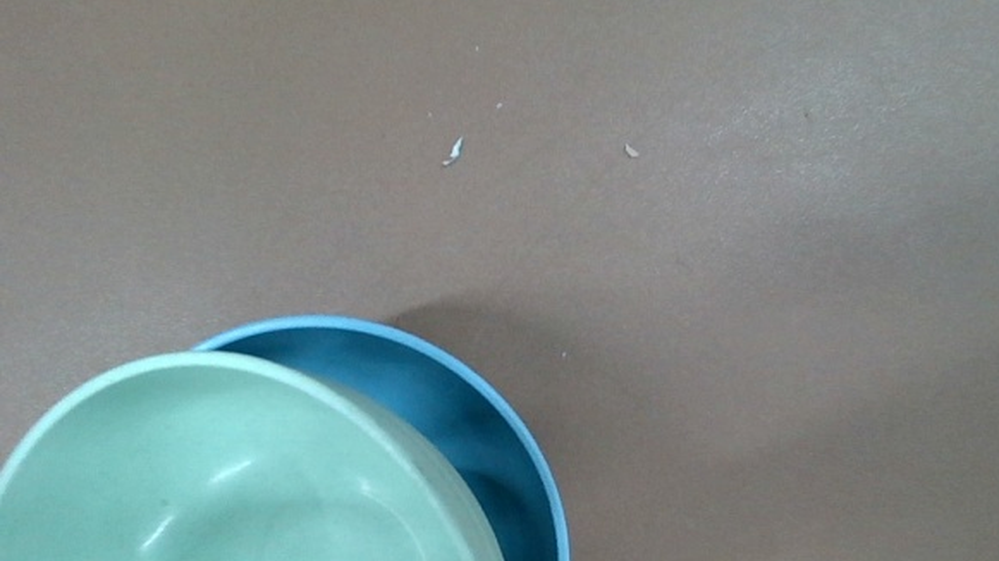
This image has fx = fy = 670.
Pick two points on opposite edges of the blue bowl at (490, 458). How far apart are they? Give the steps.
Physical size ≈ 10.8 cm
Edges: (284, 318), (570, 552)
Apparent size = √((570 - 284)² + (552 - 318)²) = 370 px
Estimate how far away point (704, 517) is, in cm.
22.9
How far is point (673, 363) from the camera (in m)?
0.225
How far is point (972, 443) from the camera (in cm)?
22.6
